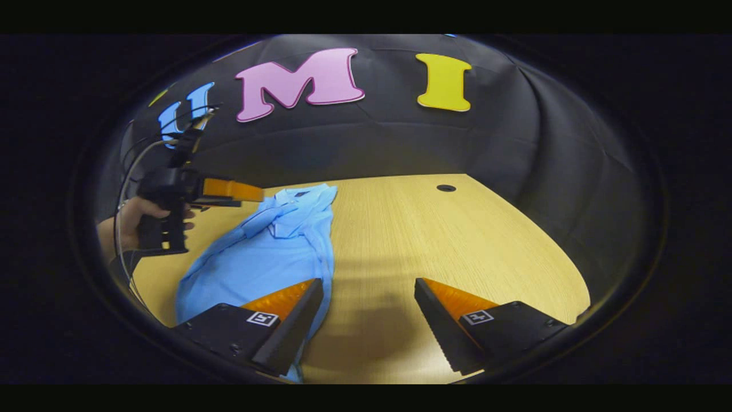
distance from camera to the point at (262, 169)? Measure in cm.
56.7

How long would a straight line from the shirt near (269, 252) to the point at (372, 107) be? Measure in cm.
47.1

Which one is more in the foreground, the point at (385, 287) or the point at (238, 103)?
point at (385, 287)

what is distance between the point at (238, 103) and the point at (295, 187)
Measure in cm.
39.1

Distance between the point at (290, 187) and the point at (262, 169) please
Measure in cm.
12.9

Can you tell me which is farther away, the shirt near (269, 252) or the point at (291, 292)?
shirt near (269, 252)

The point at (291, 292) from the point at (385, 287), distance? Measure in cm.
13.5

